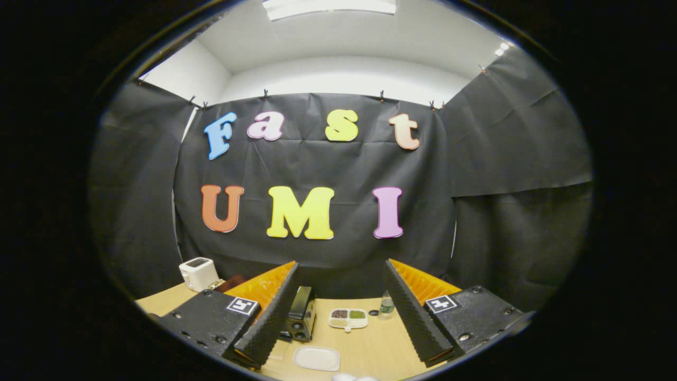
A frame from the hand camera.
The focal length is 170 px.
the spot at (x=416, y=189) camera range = 878 mm
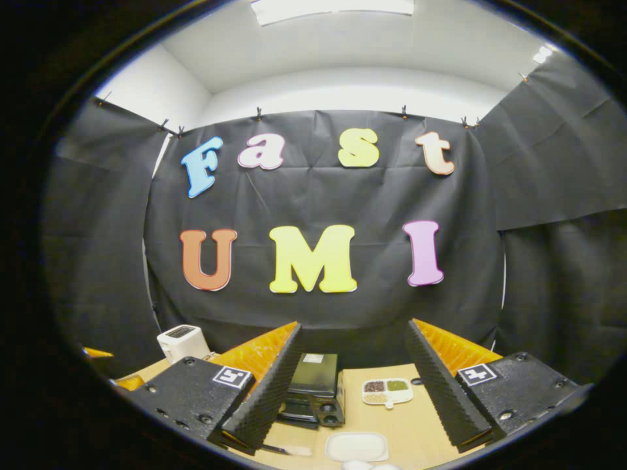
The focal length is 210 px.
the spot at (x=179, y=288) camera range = 804 mm
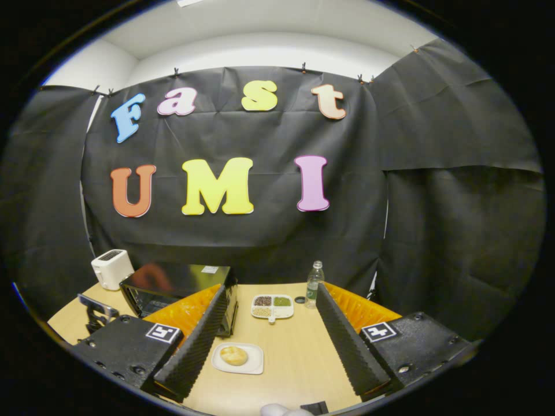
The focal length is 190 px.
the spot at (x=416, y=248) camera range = 656 mm
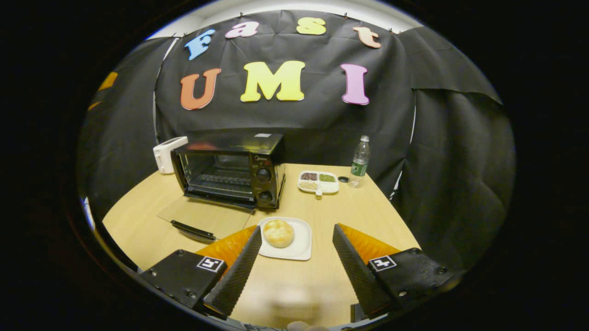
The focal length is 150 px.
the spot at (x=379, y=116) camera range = 705 mm
